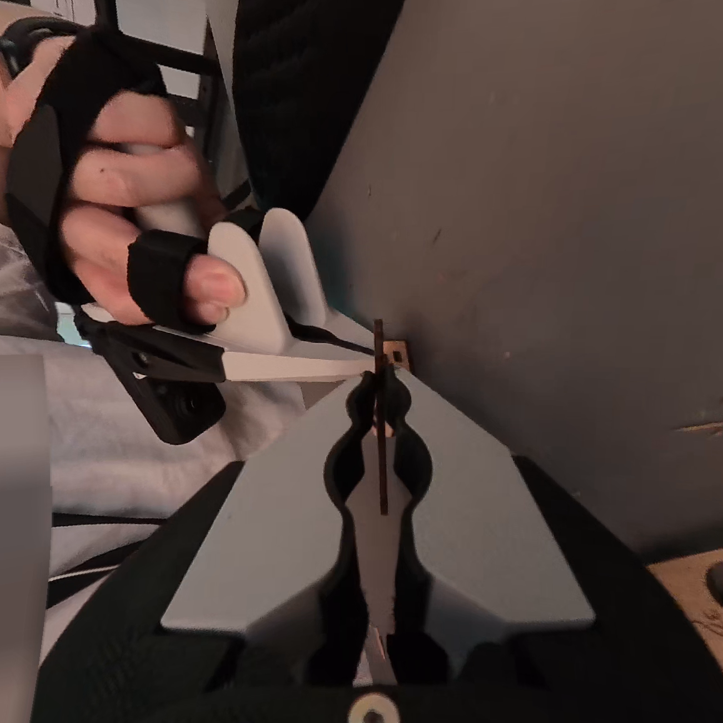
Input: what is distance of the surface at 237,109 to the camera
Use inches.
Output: 11.5 in
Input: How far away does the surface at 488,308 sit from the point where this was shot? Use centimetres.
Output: 13.9 cm
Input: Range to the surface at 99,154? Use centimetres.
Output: 17.6 cm
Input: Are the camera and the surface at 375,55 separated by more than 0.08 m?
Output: Yes
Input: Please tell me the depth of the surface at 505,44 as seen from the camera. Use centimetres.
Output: 13.0 cm
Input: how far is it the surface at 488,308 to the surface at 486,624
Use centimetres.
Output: 9.8 cm
